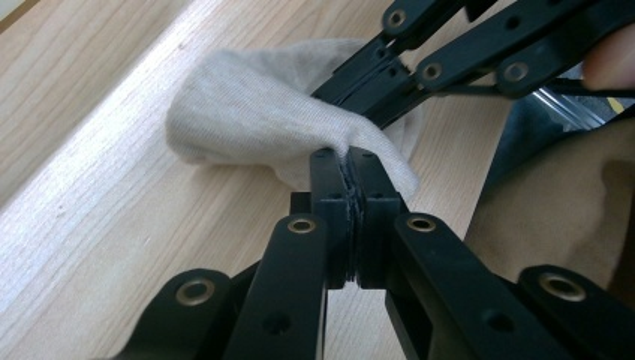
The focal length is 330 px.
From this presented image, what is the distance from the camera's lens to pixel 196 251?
12.7cm

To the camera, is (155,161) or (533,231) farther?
(533,231)

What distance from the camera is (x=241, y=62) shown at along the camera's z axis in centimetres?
9.1

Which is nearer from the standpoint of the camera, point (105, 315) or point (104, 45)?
point (105, 315)

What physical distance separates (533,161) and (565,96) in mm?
1117

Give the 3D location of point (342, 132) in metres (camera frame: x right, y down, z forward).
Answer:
(0.007, -0.014, 0.093)

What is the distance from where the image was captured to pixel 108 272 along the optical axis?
118 mm

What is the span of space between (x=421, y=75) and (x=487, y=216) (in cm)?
14.2

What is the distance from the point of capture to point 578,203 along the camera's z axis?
19.7 centimetres

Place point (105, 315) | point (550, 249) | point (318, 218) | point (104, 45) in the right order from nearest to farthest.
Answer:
point (318, 218), point (105, 315), point (104, 45), point (550, 249)

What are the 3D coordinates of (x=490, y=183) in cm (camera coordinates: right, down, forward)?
(12.4, 0.2, 23.3)

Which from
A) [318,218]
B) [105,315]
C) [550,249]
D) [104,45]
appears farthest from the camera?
[550,249]

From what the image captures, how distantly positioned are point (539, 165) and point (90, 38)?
26.3 centimetres

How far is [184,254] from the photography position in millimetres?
126

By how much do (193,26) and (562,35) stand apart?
140 millimetres

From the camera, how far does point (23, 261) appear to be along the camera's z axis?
0.11 metres

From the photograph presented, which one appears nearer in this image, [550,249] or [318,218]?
[318,218]

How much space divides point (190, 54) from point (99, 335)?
11.7 cm

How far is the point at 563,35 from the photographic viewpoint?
8.2 cm

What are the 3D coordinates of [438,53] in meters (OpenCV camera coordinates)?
(0.036, -0.038, 0.098)

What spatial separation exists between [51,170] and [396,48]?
0.13m

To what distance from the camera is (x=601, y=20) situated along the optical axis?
0.08m

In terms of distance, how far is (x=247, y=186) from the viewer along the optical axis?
0.454 feet
